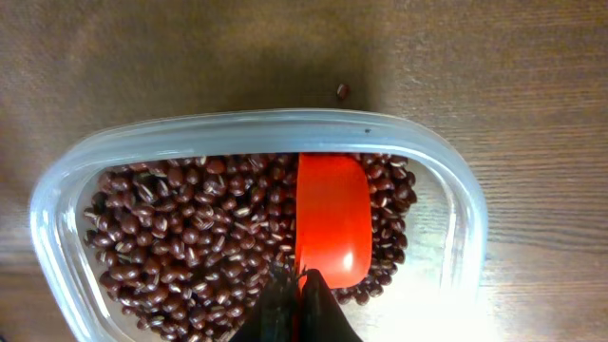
Depth-wise, how much farther is the point at [571, 292] than the point at [391, 95]? Give it in centimetres. Use a full sentence.
Taking the point at [391, 95] as the reference, the point at [571, 292] is farther away by 4 centimeters.
Depth-wise, how much farther is the point at [151, 275] than the point at [236, 130]? Give it in centimetres. Use a full sentence.
Taking the point at [236, 130] as the reference, the point at [151, 275] is farther away by 3 centimeters.
Depth-wise, how much farther is the point at [374, 47] than the point at [73, 254]? Give it in centimetres. Use a full sentence.
Taking the point at [73, 254] as the reference, the point at [374, 47] is farther away by 4 centimeters.
Range to the point at [447, 213]? Give it in centimetres. Use a full sentence.
The camera depth at the point at [447, 213] is 19 centimeters.
What's the length of the vector from the point at [236, 130] to the point at [374, 47]? Give it in centimetres. Use a full sentence.
The actual distance between the point at [236, 130] and the point at [374, 47] is close to 9 centimeters.
What is the distance between the point at [151, 275] and the point at [447, 213], measured point to point? Give it in centimetres. Use a full sentence.
The straight-line distance between the point at [151, 275] and the point at [447, 213] is 16 centimeters.
